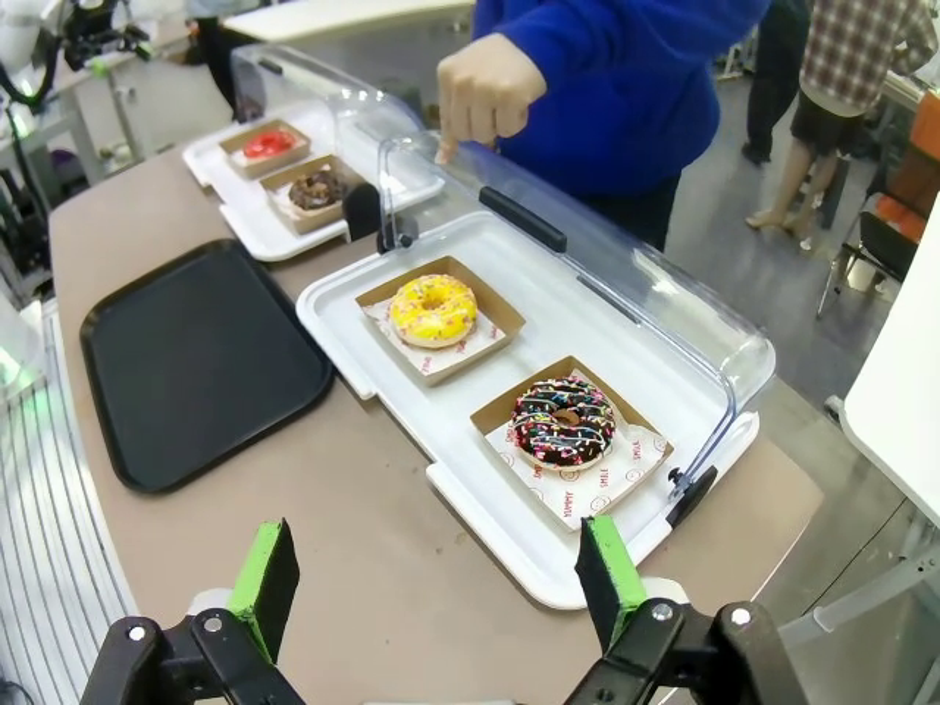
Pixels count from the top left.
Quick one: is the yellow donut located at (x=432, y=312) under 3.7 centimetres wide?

No.

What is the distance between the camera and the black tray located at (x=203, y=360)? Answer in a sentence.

The black tray located at (x=203, y=360) is at a depth of 55.7 centimetres.

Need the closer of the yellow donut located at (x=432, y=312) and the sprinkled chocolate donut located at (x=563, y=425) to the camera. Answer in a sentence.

The yellow donut located at (x=432, y=312) and the sprinkled chocolate donut located at (x=563, y=425) differ in depth, and the closer of them is the sprinkled chocolate donut.

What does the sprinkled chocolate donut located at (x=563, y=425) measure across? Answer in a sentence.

Edge to edge, the sprinkled chocolate donut located at (x=563, y=425) spans 9.2 centimetres.

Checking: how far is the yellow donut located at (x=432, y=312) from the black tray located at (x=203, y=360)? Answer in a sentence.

The distance of the yellow donut located at (x=432, y=312) from the black tray located at (x=203, y=360) is about 27.1 centimetres.

